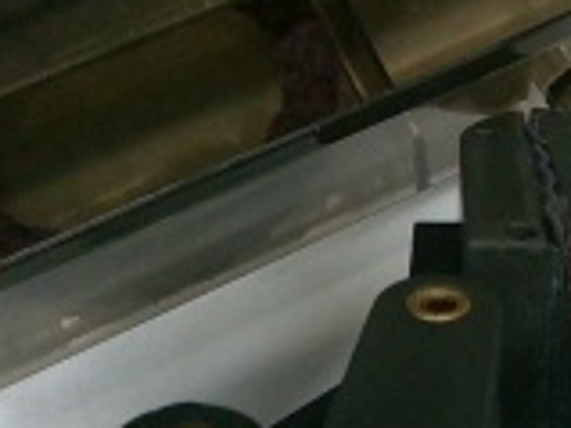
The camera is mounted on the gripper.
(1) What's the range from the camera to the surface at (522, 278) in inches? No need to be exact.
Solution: 3 in
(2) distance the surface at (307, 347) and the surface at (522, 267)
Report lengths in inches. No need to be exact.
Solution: 3 in
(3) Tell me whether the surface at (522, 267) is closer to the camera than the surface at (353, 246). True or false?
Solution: true
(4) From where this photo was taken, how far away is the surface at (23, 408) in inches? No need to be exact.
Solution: 6 in
